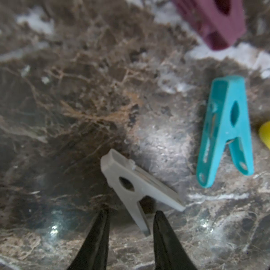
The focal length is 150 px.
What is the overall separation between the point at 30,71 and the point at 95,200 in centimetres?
7.1

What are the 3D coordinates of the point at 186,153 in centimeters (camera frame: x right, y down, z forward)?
(3.0, 1.0, 9.0)

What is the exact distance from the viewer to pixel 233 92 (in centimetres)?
6.9

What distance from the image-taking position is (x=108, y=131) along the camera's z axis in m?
0.077

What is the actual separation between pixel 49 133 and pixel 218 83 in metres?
0.084

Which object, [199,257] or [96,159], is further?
[199,257]

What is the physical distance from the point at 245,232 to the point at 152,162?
10.5 cm

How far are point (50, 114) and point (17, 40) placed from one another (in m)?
0.029

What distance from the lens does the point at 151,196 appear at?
8.2cm

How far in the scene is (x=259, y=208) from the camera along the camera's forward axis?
0.118 m

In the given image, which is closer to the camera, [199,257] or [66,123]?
[66,123]

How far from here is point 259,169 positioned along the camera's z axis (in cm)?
10.4

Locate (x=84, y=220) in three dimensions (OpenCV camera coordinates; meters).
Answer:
(-0.031, 0.050, 0.094)

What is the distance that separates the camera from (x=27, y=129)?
7.0 centimetres

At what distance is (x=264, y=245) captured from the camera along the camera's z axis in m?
0.136

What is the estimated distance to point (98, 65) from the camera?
2.63 inches

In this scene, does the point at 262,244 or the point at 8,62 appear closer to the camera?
the point at 8,62
